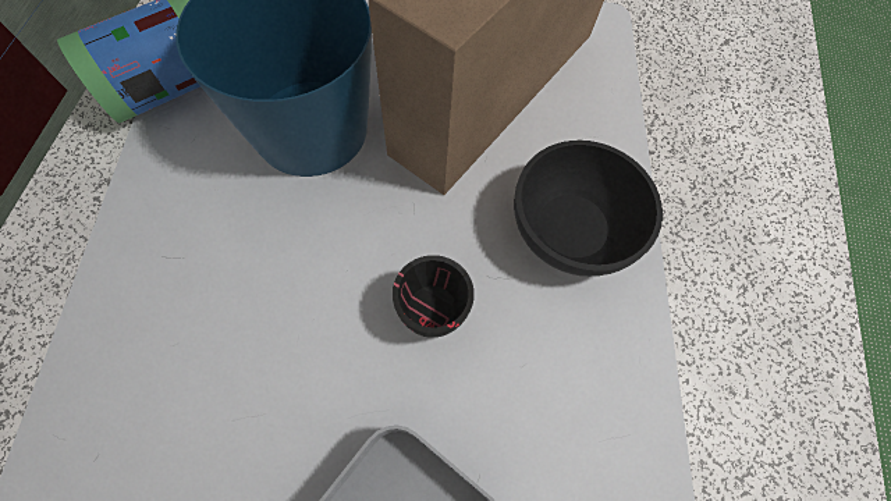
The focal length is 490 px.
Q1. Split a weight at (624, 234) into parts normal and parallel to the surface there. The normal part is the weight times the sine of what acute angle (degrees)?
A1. 44

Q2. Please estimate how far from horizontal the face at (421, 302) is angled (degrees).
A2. 0

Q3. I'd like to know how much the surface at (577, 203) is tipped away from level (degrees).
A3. 1

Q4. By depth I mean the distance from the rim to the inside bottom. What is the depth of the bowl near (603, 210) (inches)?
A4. 1.5

